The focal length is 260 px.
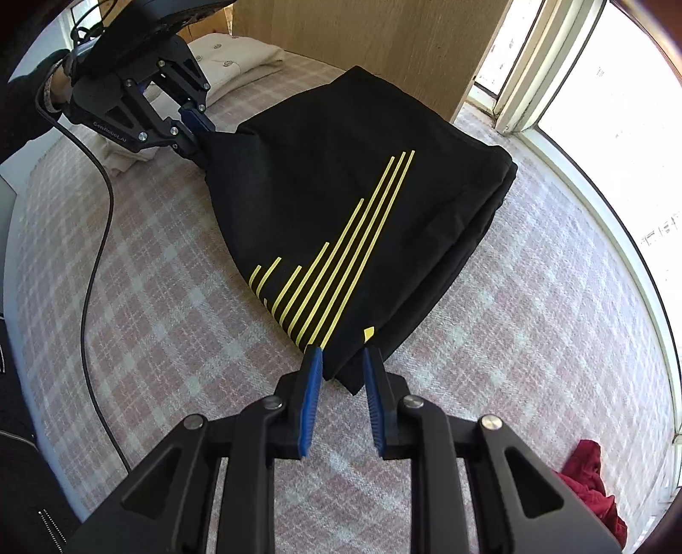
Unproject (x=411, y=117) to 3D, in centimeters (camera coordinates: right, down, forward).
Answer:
(5.9, -14.4, 18.9)

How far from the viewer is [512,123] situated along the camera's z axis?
22.8 centimetres

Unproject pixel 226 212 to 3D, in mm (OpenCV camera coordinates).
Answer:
(-80, -49, 163)

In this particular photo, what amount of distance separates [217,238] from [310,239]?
3.74 inches

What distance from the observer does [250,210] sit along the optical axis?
0.542 ft

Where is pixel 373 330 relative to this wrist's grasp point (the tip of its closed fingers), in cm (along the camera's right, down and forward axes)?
(1.5, -1.2, 1.0)

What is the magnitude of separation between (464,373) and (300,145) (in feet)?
0.724

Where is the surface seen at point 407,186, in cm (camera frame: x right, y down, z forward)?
(4.6, -6.9, 17.1)

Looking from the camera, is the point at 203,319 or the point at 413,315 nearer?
the point at 413,315

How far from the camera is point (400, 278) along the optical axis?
148 mm

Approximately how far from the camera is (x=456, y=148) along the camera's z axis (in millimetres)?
176

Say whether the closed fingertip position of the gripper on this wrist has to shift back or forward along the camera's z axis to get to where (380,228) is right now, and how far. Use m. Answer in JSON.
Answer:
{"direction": "forward", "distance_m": 0.033}

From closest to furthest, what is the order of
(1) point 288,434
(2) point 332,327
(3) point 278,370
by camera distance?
(1) point 288,434
(2) point 332,327
(3) point 278,370

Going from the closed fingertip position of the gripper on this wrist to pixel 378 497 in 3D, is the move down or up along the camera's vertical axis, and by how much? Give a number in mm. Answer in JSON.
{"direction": "down", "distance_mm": 123}

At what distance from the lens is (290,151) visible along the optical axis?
7.27 inches

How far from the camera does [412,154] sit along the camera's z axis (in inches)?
7.04

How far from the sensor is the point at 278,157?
0.605 ft

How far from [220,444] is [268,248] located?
0.121 m

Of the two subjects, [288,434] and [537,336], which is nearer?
[288,434]

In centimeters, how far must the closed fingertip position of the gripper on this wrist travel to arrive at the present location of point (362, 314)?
2.6

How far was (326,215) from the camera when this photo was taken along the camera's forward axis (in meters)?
0.168

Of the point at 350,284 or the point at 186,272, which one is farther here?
the point at 186,272

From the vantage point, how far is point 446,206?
0.534 ft

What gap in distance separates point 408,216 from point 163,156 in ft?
0.974

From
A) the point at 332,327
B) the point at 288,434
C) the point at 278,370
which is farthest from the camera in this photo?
the point at 278,370

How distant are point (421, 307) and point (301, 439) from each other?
4.12 inches

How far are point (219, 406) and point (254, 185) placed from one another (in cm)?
16.4
